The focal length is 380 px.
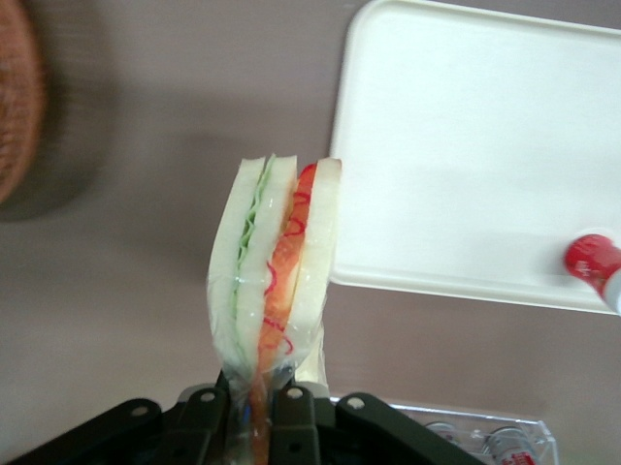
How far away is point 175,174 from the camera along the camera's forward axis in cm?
36.6

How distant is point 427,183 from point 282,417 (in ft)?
1.00

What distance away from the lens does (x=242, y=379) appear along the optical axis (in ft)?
0.44

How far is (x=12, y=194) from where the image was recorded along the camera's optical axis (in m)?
0.37

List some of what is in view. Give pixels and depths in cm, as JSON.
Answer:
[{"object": "reddish-brown wicker basket", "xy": [15, 107], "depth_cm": 32.5}, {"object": "sandwich", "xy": [277, 252], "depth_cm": 14.1}, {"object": "small red-capped bottle", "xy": [594, 263], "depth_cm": 36.3}, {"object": "cream tray", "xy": [466, 145], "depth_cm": 35.1}]

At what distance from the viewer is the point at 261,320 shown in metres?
0.13

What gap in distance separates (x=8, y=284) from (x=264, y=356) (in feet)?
1.42

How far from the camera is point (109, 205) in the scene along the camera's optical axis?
0.38 metres

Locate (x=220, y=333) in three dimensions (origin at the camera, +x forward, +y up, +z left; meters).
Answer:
(0.136, -0.035, 0.034)

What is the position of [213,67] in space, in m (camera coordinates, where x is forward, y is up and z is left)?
(0.327, 0.149, 0.087)

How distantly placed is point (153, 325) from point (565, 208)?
46.6 cm

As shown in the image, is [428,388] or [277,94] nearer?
[277,94]

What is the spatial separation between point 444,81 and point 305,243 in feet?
0.85

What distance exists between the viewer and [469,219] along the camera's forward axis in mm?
381

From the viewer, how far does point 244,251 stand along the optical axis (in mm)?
142

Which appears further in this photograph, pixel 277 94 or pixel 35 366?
pixel 35 366

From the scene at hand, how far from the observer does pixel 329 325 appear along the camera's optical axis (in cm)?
43.8

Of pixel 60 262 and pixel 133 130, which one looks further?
pixel 60 262
